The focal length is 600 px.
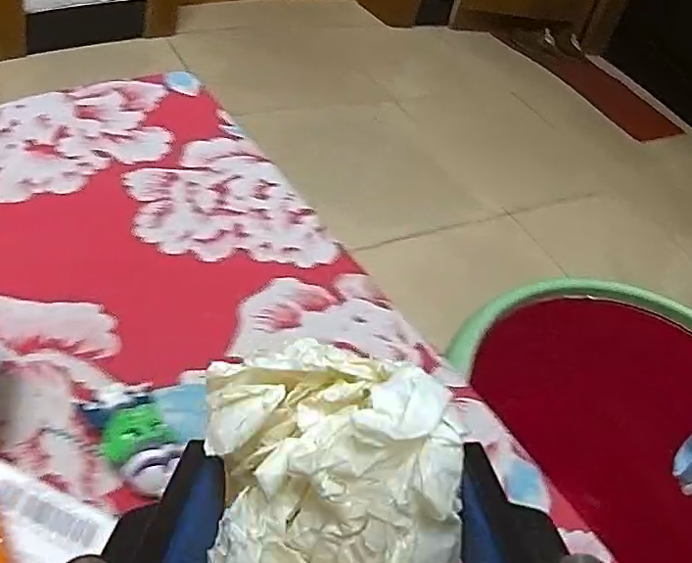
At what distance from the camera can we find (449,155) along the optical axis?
1.485 m

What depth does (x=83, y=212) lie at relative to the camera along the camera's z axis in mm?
279

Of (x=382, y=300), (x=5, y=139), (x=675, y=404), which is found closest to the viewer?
(x=382, y=300)

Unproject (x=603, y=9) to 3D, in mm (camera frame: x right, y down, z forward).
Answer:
(1147, -1223, 2320)

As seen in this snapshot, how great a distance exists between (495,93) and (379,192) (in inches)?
31.23

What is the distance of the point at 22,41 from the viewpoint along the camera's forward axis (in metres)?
1.383

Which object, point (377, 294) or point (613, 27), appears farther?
point (613, 27)

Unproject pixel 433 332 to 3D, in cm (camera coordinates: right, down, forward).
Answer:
(15.3, 8.9, 105.1)

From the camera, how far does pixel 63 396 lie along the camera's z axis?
209mm

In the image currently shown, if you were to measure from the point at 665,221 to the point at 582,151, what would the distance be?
0.332 m

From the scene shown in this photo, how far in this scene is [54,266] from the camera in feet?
0.824

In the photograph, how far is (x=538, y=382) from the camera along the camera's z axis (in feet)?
1.377

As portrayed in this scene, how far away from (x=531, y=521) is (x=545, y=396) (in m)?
0.367

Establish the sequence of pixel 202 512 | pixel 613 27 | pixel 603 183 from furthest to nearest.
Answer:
1. pixel 613 27
2. pixel 603 183
3. pixel 202 512

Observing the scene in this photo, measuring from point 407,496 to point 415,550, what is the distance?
0.035ft

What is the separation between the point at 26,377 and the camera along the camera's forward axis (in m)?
0.210

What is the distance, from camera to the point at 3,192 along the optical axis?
0.910 feet

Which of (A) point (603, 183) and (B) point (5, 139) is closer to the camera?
(B) point (5, 139)

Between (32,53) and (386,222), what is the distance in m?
1.104

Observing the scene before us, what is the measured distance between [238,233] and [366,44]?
1.748 meters

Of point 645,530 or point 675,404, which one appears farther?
point 645,530

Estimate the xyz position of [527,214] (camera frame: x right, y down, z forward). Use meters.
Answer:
(0.429, -0.160, 1.379)

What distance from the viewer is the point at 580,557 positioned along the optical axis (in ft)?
0.248
